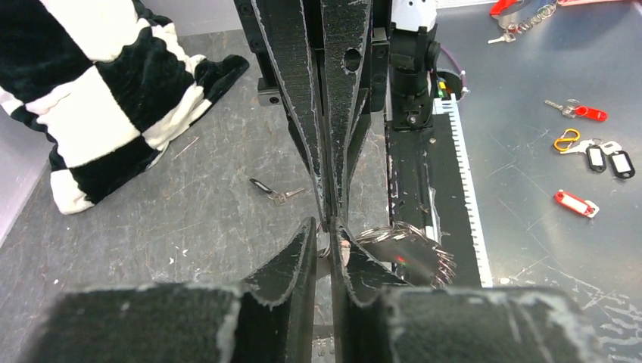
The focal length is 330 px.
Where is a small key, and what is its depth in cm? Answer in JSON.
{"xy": [506, 37], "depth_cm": 66.0}
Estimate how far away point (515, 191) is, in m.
0.49
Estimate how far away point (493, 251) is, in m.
0.46
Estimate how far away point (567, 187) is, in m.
0.49
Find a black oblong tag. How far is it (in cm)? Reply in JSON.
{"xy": [593, 150], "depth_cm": 50.3}
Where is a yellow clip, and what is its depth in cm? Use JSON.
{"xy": [562, 139], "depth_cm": 52.4}
